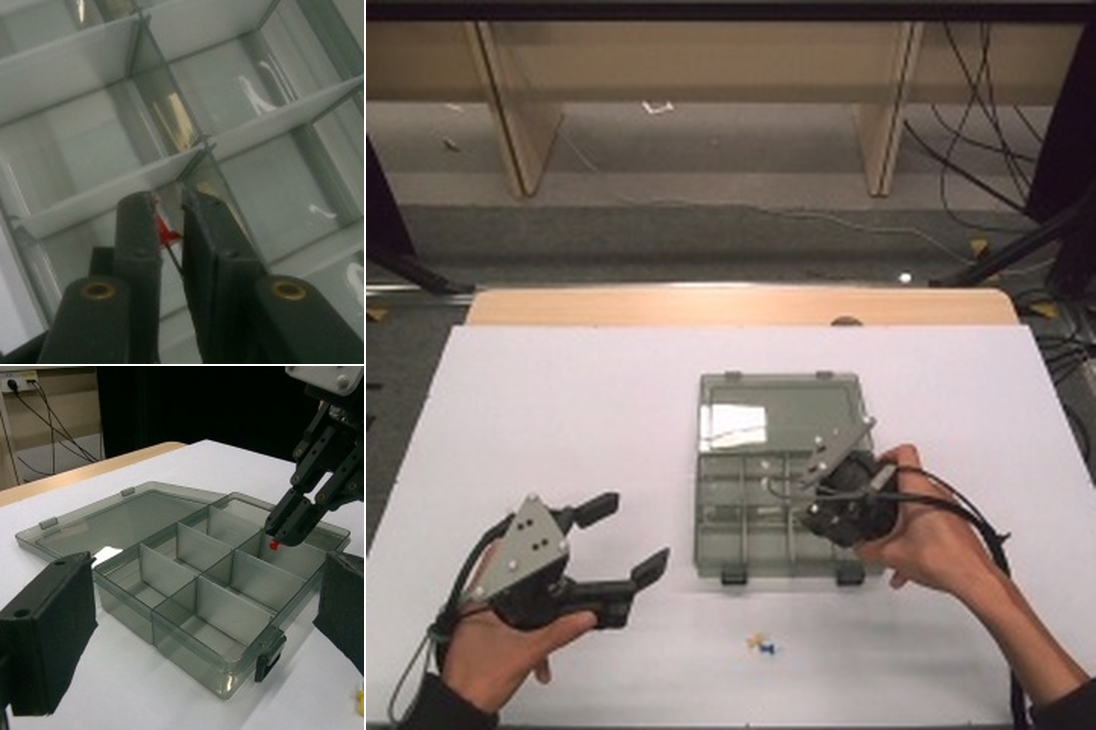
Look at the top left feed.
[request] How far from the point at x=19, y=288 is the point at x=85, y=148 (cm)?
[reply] Somewhere around 5.9 centimetres.
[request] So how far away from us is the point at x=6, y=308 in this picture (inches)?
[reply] Around 5.6 inches.
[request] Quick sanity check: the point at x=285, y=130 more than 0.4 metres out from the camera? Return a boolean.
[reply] False
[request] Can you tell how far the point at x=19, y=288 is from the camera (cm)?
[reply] The depth is 14.4 centimetres.
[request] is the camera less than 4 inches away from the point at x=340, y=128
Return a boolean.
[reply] False
